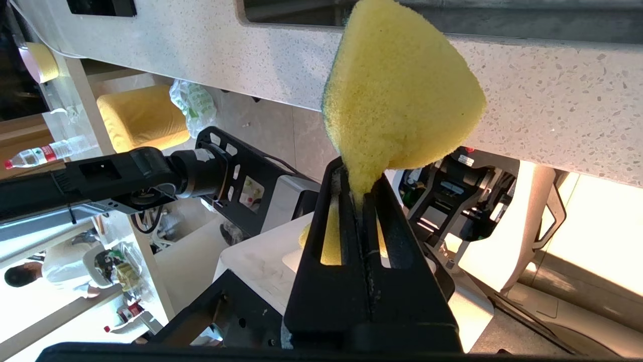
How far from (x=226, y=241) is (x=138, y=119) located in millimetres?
890

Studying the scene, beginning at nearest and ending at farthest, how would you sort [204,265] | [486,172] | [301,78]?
[301,78] < [486,172] < [204,265]

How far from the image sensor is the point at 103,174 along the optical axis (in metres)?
0.454

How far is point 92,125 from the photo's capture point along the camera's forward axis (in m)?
1.046

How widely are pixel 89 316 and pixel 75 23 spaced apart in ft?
10.064

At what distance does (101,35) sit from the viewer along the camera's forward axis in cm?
71.6

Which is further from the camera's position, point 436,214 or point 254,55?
point 436,214

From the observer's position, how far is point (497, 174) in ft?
3.272

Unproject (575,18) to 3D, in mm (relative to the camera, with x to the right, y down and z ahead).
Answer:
(255, -164, 322)

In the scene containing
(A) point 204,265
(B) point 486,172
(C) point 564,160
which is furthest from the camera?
(A) point 204,265

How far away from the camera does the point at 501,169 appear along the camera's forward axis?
97.2cm

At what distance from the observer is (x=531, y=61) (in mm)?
281

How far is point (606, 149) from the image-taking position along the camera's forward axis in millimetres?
272

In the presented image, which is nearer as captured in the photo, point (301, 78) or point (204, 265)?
point (301, 78)

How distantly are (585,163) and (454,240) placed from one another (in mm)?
935

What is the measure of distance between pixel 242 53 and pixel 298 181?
21.2 cm

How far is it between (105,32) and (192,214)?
8.136 feet

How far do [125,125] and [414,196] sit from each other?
1.658 metres

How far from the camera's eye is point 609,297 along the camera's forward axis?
1.045 m

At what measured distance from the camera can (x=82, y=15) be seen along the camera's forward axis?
74.0 centimetres

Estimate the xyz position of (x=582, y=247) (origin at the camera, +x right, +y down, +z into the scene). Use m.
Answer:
(0.856, 0.212, 1.052)

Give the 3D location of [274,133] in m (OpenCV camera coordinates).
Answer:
(-0.264, -0.268, 1.795)
